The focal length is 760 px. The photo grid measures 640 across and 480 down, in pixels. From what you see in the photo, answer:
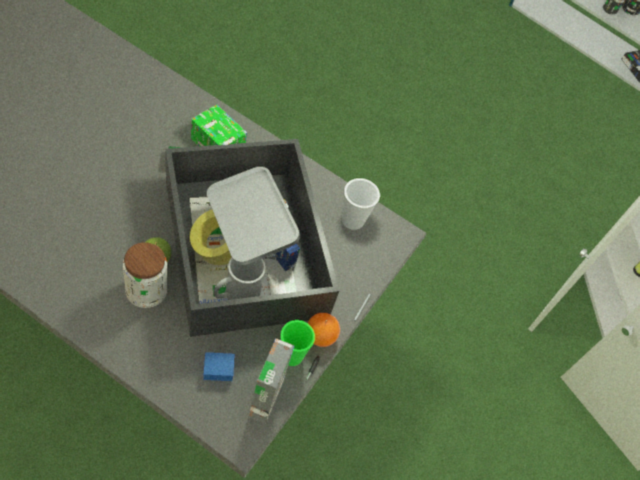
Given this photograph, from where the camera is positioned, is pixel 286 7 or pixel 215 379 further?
pixel 286 7

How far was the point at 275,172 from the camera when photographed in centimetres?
181.4

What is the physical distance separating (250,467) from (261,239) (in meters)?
0.451

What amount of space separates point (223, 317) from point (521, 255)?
1.367 meters

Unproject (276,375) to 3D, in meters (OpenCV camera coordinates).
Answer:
(-0.077, 0.240, 1.349)

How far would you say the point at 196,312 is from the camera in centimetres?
148.1

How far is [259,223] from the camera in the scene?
5.248 ft

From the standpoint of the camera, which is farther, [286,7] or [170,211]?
[286,7]

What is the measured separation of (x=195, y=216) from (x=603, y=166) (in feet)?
5.822

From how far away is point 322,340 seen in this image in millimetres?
1560

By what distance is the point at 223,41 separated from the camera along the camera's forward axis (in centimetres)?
289.3

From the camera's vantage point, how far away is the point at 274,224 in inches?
62.67

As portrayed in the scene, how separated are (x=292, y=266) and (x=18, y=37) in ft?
3.090

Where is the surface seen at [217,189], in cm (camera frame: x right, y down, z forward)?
(-22.6, -11.1, 167.8)

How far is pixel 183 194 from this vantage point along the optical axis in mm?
1752

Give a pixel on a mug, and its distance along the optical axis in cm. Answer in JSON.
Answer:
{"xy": [243, 274], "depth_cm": 164.7}

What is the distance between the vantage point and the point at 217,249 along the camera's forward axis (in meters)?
1.606
